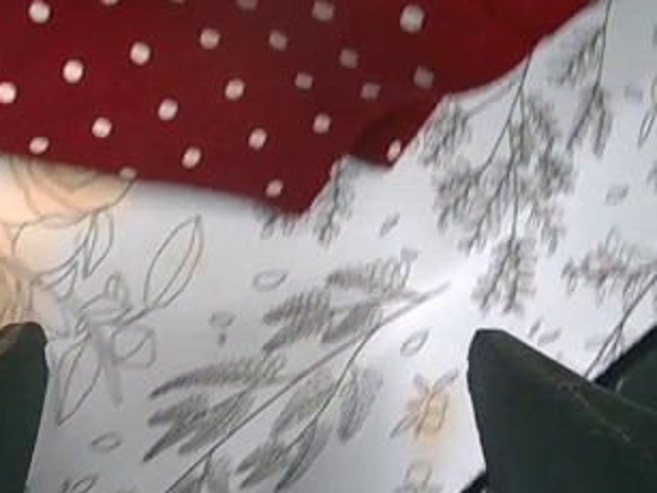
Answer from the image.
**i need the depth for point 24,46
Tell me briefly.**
14.1 cm or so.

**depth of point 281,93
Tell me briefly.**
Roughly 15.3 cm.

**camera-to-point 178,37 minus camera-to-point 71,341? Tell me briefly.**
-2.3 cm.

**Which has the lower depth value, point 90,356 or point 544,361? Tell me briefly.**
That would be point 544,361.

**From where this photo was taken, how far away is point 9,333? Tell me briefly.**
Looks like 13.7 cm.

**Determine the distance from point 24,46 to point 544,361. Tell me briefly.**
Around 10.0 cm, point to point.

